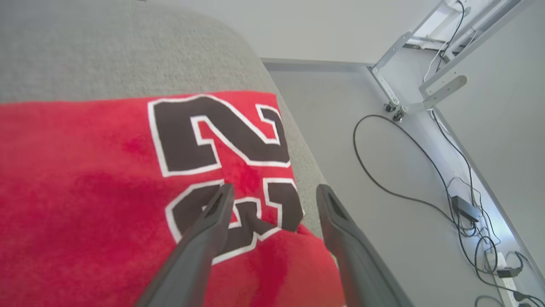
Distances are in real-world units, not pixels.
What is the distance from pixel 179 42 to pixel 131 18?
5.6cm

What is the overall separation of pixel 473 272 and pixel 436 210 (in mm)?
205

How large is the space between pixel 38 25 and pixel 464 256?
103.0 cm

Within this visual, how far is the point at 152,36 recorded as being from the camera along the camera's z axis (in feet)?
0.716

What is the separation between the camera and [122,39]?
200mm

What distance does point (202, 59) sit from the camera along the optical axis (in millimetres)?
228

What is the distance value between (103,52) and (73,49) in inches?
0.85

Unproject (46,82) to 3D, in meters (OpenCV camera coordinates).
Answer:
(-0.168, -0.052, 0.149)

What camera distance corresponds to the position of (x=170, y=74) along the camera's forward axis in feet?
0.659

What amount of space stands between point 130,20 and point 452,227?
95.2 centimetres

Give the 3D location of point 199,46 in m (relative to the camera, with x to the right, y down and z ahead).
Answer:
(-0.081, -0.119, 0.236)

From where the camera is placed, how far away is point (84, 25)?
7.54 inches

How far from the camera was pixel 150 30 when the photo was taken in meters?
0.222

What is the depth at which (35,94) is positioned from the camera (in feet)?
0.465

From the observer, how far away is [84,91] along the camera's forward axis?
6.18 inches

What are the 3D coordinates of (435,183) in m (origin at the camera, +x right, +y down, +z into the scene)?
(0.589, 0.113, 0.745)

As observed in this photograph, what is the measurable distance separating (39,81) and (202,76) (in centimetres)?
12.4

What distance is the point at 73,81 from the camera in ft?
0.516
